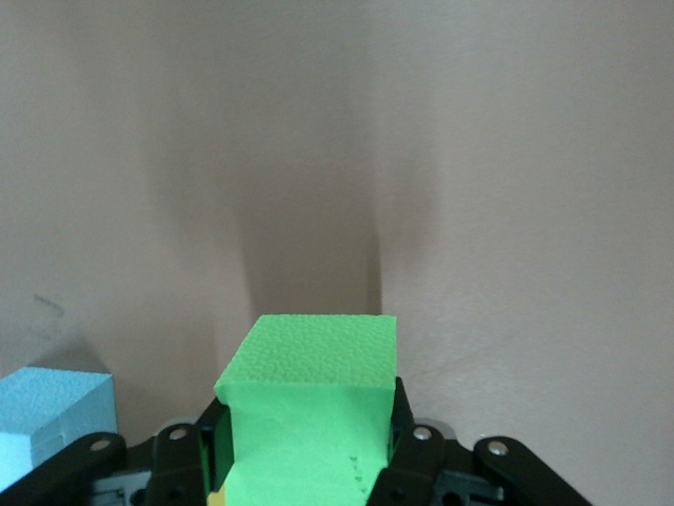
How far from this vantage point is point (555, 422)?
0.713 feet

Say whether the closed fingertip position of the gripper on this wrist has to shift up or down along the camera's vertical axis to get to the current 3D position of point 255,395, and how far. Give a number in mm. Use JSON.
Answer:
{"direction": "up", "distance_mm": 18}

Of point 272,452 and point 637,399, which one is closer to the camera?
point 272,452

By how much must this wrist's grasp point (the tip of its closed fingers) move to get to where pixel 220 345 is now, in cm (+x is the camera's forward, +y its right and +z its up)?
(6.7, -5.8, 1.2)

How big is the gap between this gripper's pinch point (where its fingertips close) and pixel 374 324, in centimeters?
4.3

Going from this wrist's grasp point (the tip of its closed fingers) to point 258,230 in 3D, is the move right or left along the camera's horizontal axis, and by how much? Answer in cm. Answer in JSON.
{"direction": "left", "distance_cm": 3.3}

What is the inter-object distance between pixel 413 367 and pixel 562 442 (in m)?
0.091

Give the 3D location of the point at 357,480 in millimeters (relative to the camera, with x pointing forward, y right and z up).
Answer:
(131, 6, -72)

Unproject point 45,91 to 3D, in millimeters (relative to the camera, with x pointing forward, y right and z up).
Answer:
(215, -156, 88)

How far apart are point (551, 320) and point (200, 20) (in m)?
0.231

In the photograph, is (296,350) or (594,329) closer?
(296,350)

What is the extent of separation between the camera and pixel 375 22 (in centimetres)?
19.0

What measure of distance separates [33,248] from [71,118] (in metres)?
0.079

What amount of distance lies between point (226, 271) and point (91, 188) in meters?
0.088

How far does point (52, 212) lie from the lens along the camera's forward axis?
0.228 metres

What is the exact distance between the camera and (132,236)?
225 millimetres

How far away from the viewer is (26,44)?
21.1 cm

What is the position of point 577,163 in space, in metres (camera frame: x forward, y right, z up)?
(0.191, 0.112, 0.044)

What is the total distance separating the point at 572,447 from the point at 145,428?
247 millimetres

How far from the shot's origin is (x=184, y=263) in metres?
0.224

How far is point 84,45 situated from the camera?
0.681 feet

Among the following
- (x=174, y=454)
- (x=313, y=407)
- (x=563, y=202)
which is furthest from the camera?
(x=563, y=202)

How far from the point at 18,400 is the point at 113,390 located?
0.148ft

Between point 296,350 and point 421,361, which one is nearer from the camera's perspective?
point 296,350

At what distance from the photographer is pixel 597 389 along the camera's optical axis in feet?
0.693

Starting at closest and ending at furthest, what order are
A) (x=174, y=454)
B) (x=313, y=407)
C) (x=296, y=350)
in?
(x=174, y=454), (x=313, y=407), (x=296, y=350)

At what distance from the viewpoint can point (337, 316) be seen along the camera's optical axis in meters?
0.178
